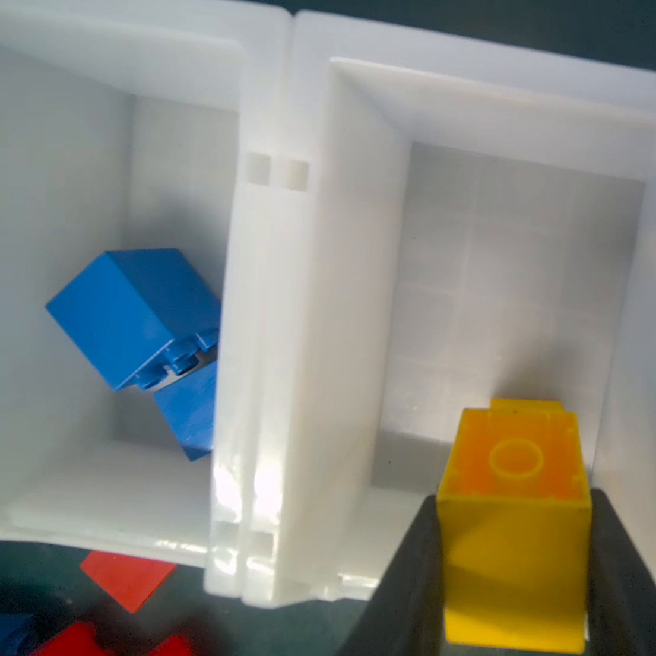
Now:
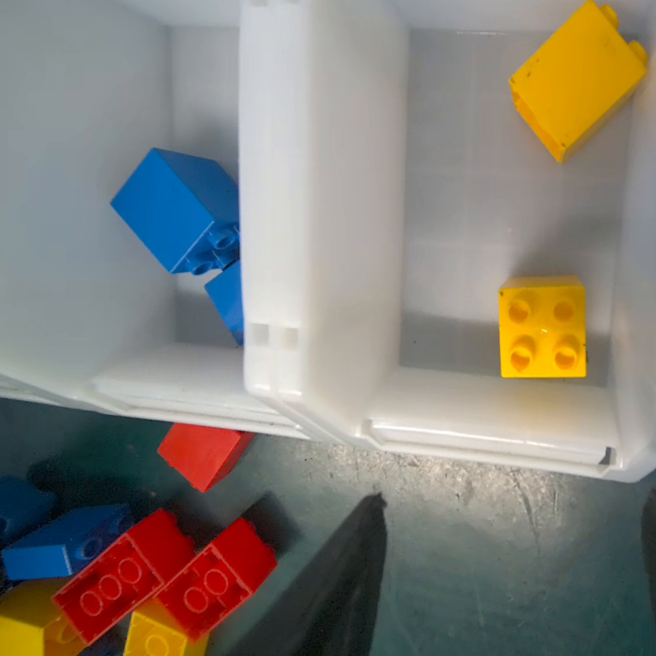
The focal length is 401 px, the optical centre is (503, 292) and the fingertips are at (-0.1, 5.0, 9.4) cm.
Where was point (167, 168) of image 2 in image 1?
[119, 274]
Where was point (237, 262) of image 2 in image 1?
[197, 373]
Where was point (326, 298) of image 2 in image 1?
[306, 479]
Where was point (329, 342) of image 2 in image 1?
[305, 525]
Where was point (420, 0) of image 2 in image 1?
[428, 131]
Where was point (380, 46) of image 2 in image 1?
[381, 181]
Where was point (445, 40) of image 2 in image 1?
[449, 157]
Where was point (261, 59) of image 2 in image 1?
[259, 241]
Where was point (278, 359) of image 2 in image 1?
[249, 568]
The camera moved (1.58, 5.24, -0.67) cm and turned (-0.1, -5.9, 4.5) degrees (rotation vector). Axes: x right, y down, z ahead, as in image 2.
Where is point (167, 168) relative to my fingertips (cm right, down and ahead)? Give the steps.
Match in image 1: (119, 274)
Lens distortion: small
With the camera's turn undone = (119, 274) rotated by (0.1, 5.9, -4.5) degrees = (191, 301)
Parallax in y = 301 - 168 = 133 px
Pixels from centre = 301 - 292 = 9 px
Depth = (focal length × move down - pixels from centre × move ahead) / parallax = (401 × 5.24 - 9 × (-0.67)) / 133 = (2101.24 - (-6.03)) / 133 = 2107.27 / 133 = 15.8 cm
Right of the camera ≈ -13.3 cm
Down from the camera ≈ -4.6 cm
From the fingertips = (right, down, depth) - fingertips = (-13.3, -4.6, 15.8) - (-0.1, 5.0, 9.4) = (-13.2, -9.6, 6.4) cm
Would closing now pinch that exact spot? no
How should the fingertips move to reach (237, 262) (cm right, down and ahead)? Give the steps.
Match in image 1: (197, 373)
Lens distortion: small
With the camera's turn undone = (197, 373) rotated by (0.1, 5.9, -4.5) degrees = (264, 387)
Parallax in y = 387 - 262 = 125 px
Pixels from centre = 387 - 292 = 95 px
Depth = (focal length × move down - pixels from centre × move ahead) / parallax = (401 × 5.24 - 95 × (-0.67)) / 125 = (2101.24 - (-63.65)) / 125 = 2164.89 / 125 = 17.3 cm
Right of the camera ≈ -11.6 cm
Down from the camera ≈ -1.2 cm
From the fingertips = (right, down, depth) - fingertips = (-11.6, -1.2, 17.3) - (-0.1, 5.0, 9.4) = (-11.5, -6.2, 7.9) cm
Would closing now pinch that exact spot? no
